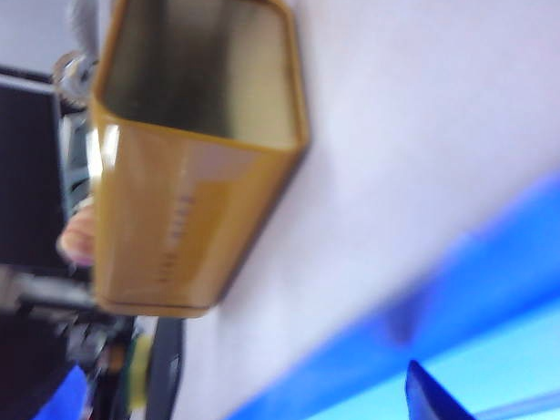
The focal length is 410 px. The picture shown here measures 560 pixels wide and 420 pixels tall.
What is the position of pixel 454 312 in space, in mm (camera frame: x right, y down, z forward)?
(32, 19, 75)

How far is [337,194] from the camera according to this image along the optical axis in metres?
0.102

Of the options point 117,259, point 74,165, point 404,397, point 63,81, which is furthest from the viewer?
point 74,165

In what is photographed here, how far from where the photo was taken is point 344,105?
0.104 m

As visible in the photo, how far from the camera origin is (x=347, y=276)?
0.302 ft

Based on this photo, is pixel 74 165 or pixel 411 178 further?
pixel 74 165

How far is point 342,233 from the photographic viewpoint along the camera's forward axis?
0.096 metres

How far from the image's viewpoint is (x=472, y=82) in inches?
2.44

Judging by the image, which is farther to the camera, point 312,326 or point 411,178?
point 312,326

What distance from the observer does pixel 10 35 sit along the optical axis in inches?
26.67

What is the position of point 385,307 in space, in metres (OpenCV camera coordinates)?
(0.020, 0.019, 0.079)

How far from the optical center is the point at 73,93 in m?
0.540

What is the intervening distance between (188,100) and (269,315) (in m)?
0.074

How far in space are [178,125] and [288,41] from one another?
6.2 centimetres

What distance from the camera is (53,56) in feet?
2.299

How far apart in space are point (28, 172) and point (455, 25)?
749mm

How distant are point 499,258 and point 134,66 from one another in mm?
106

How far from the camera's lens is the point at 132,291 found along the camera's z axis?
0.186 m

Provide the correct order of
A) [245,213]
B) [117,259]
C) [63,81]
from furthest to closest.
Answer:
[63,81] > [117,259] > [245,213]

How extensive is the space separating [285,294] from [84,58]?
49.3cm

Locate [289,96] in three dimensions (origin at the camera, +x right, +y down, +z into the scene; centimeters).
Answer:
(0.3, -3.7, 13.5)

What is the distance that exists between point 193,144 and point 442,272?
72 millimetres
